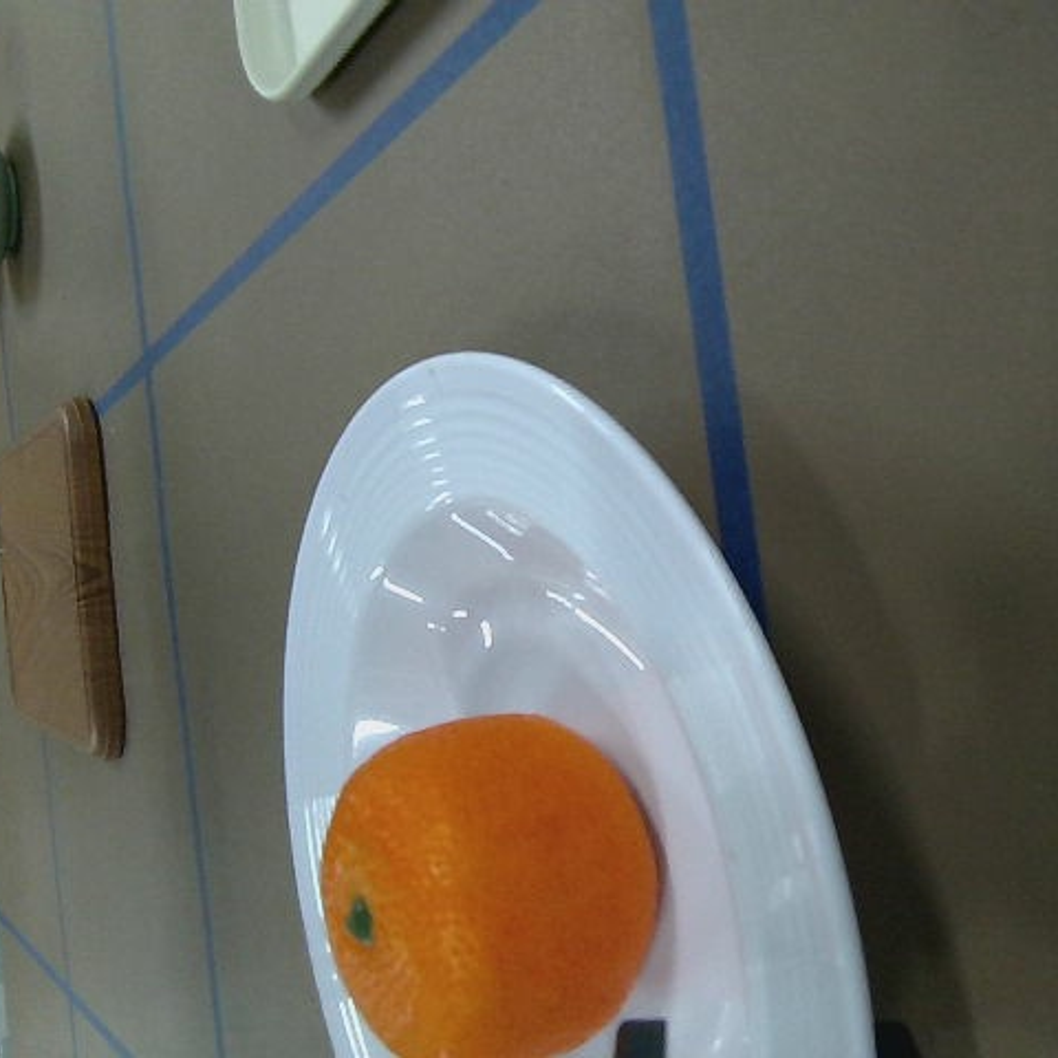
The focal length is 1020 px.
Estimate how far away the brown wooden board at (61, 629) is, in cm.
64.4
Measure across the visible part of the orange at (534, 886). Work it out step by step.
True size: about 6.5 cm
Edges: (322, 886), (657, 886)
Size in pixels = 657 - 322 = 335 px
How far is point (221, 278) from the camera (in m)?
0.418
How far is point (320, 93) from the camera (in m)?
0.331
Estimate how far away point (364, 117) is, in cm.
30.9
